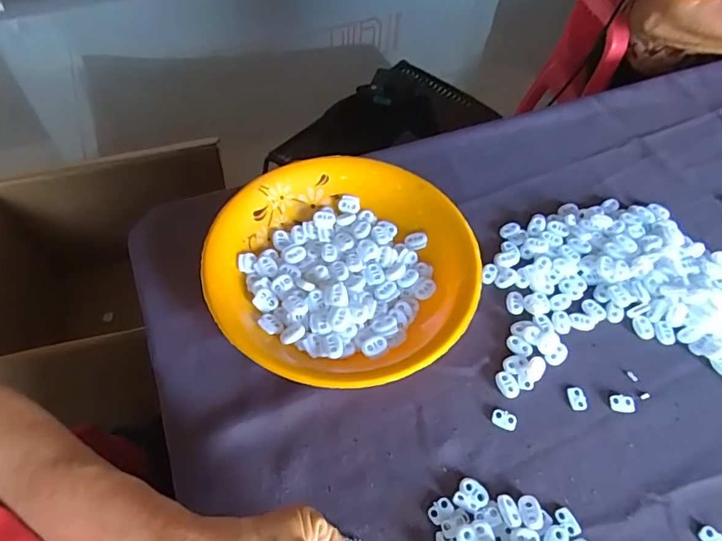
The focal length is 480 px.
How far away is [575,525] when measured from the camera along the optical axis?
0.356 m

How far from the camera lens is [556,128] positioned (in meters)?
0.604

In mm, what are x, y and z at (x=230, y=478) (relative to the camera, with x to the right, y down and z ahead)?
(-99, 157, 360)

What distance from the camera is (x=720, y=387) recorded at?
429 millimetres

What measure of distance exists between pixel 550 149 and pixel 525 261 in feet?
0.578

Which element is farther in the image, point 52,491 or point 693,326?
point 693,326

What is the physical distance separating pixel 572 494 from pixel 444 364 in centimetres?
13.3

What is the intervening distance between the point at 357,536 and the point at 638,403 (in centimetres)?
25.8

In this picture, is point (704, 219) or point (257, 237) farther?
point (704, 219)

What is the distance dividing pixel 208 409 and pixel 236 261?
0.443ft

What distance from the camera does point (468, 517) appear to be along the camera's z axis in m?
0.353

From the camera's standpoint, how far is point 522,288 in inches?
18.34

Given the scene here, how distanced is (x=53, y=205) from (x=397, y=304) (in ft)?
2.599

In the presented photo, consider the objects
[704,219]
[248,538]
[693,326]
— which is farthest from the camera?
[704,219]

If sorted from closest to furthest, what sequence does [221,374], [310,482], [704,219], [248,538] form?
[248,538], [310,482], [221,374], [704,219]

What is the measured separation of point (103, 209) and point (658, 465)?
0.952 metres

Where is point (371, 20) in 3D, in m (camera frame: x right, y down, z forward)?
(0.052, -1.305, 2.511)

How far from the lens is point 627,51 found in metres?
0.802

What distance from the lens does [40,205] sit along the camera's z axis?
89.0 centimetres

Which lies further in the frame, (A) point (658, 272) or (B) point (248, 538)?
(A) point (658, 272)

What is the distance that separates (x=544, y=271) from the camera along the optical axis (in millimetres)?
476

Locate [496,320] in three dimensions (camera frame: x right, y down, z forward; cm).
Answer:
(12.4, 4.6, 44.8)

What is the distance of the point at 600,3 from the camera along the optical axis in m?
0.990
